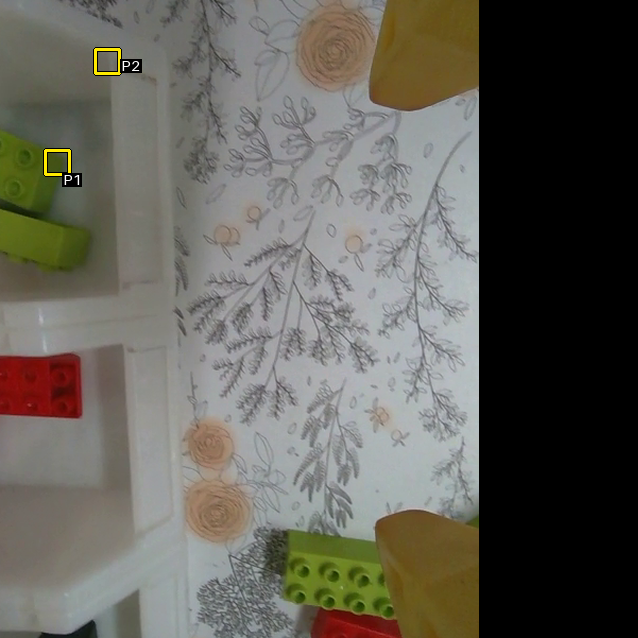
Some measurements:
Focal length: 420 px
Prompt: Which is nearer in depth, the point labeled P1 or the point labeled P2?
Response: The point labeled P2

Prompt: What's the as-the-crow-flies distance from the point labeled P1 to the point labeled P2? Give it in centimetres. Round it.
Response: 6 centimeters

